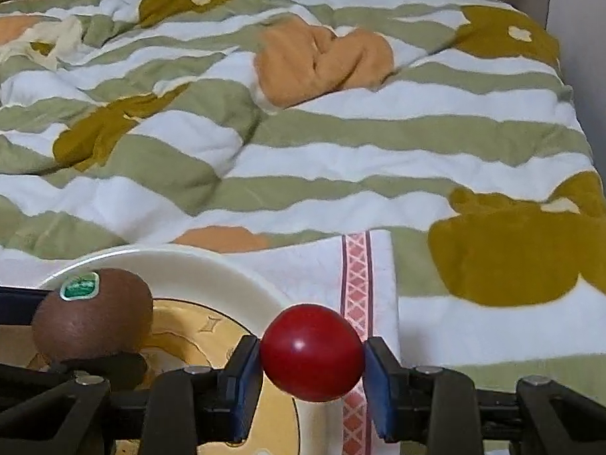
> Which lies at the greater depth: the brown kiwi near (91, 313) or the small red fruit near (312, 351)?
The brown kiwi
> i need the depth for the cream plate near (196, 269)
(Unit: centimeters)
Around 25.9 cm
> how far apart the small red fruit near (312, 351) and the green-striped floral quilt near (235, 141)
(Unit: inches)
Around 21.8 in
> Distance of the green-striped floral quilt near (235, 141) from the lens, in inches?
Around 25.8 in
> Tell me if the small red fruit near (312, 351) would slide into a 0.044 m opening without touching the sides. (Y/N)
Y
